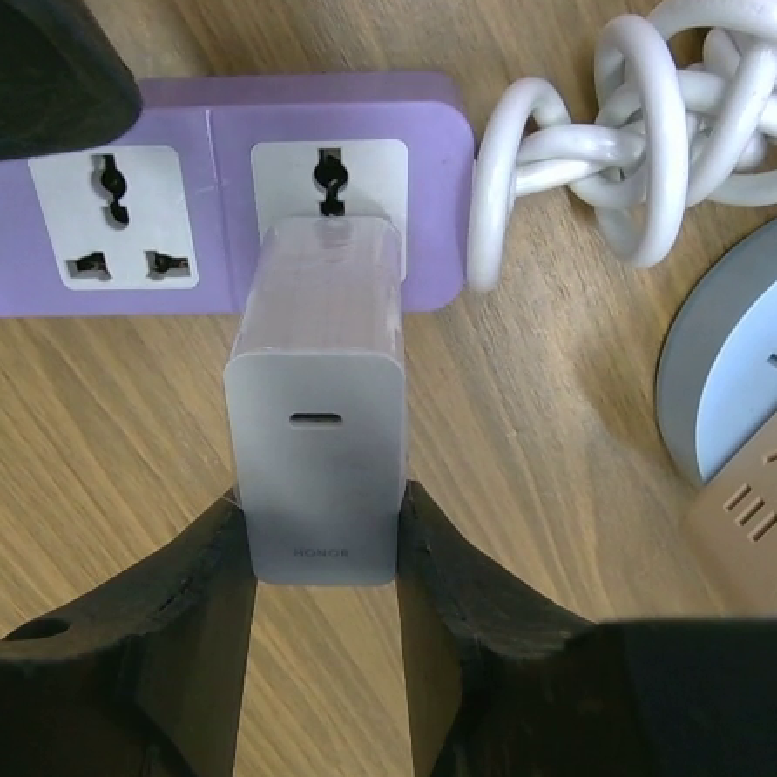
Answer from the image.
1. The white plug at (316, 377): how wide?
Maybe 2.8cm.
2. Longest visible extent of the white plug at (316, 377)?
Around 7.4cm long.
